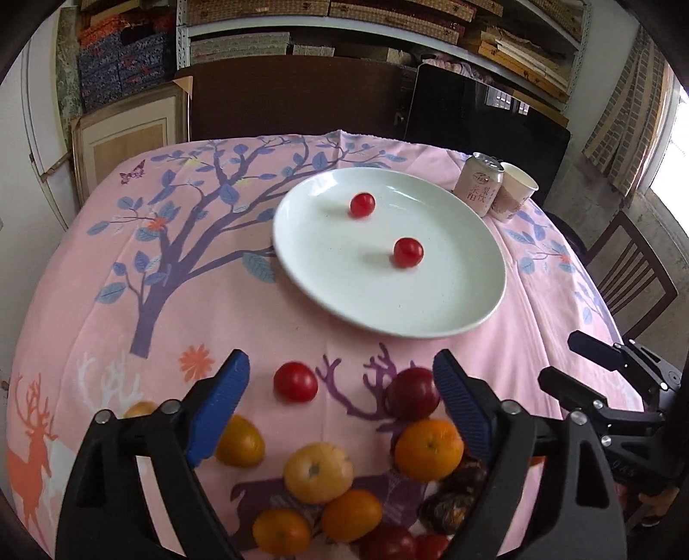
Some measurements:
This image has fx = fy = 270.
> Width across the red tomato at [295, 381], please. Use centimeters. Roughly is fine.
3 centimeters
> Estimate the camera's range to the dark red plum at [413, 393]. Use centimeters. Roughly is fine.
16 centimeters
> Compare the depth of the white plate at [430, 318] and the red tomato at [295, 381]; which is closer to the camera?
the red tomato
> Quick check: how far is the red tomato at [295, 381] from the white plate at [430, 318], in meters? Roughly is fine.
0.13 meters
